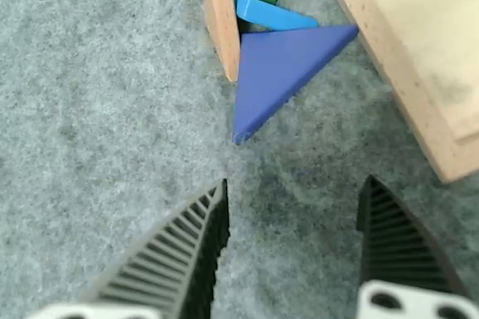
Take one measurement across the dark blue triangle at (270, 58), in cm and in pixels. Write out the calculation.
Real span ≈ 3.0 cm
Opposite edges: (246, 33), (299, 89)
Apparent span = √((299 - 246)² + (89 - 33)²) = 77 px
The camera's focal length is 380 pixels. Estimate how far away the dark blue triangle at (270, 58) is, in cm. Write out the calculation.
Distance from the camera = focal length × real span / apparent span = 380 × 3.0 / 77 = 14.8 cm
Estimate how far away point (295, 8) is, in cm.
15.0
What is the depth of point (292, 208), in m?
0.132
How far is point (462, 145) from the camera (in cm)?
12.1
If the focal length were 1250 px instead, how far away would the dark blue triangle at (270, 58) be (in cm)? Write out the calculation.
Distance from the camera = focal length × real span / apparent span = 1250 × 3.0 / 77 = 48.7 cm
